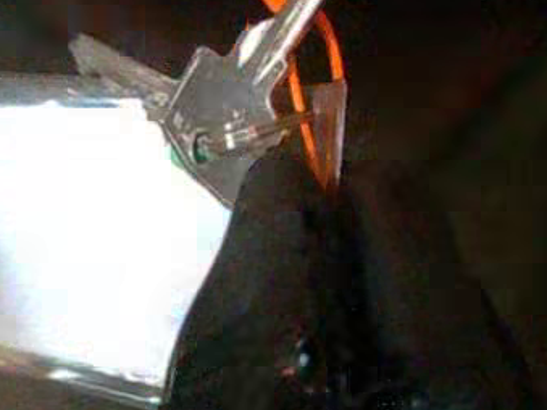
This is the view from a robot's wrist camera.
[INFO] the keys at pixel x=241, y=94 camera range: 4.0 inches.
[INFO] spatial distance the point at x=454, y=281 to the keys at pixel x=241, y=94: 1.9 inches.
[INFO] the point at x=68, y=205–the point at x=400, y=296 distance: 3.3 inches.
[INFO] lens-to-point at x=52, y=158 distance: 5.2 inches.
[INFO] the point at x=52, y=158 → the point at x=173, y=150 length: 1.5 inches.
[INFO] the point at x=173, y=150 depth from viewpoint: 4.2 inches.
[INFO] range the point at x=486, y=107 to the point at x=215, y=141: 4.0 inches.
